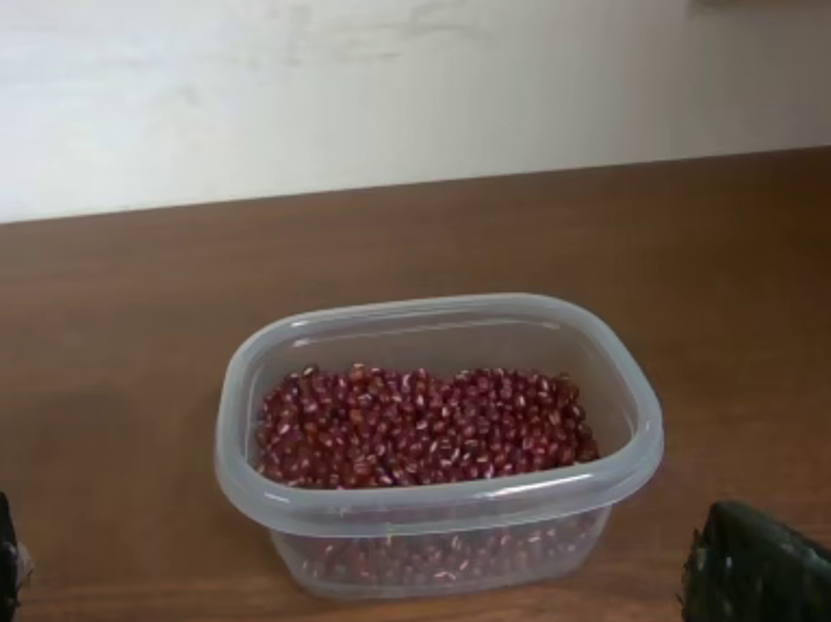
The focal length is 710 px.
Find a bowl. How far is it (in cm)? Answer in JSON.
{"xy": [487, 534], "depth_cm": 24.2}
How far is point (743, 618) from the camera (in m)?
0.083
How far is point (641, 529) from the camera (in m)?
0.294
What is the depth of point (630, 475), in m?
0.230
